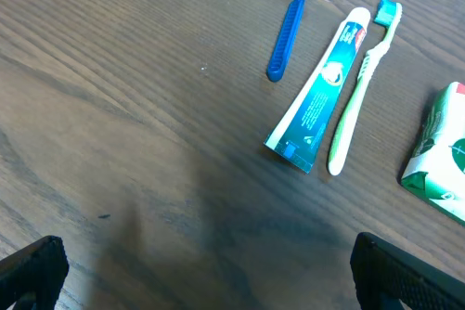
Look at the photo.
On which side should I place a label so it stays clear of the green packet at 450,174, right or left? left
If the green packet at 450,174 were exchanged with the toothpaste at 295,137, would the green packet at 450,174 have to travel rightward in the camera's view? no
